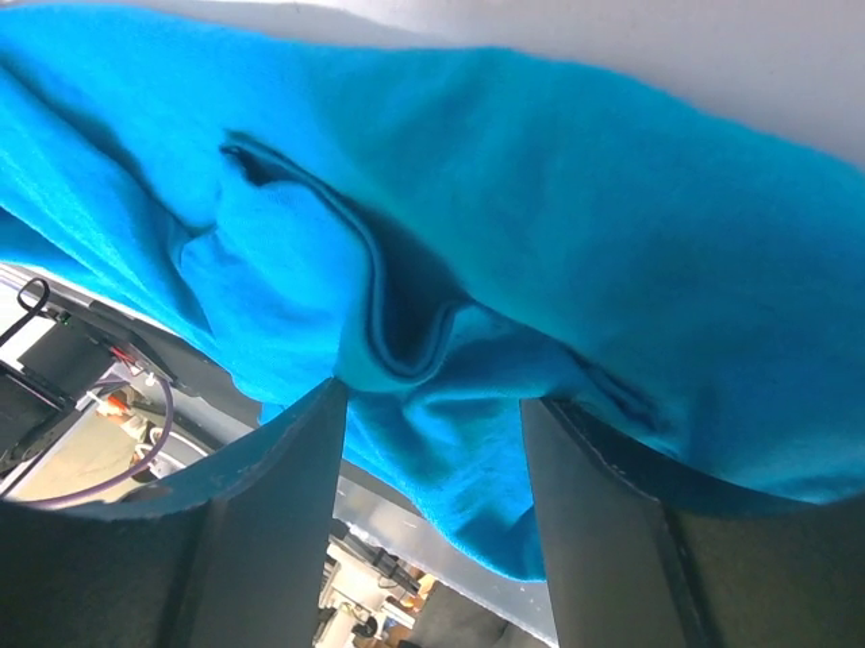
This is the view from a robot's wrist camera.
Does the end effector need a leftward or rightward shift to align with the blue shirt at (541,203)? Right
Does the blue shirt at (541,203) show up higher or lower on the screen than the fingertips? Higher
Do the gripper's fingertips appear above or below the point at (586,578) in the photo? Above
